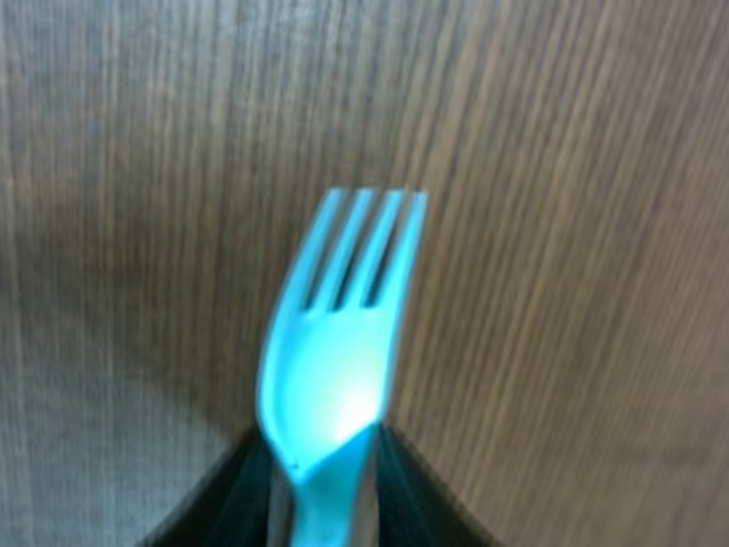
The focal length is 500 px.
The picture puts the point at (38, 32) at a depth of 7 centimetres.
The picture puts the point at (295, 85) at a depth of 8 centimetres.
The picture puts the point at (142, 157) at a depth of 8 centimetres.
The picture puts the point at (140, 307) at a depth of 8 centimetres.
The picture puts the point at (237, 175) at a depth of 8 centimetres.
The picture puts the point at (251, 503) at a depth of 7 centimetres.
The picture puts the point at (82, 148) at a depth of 7 centimetres.
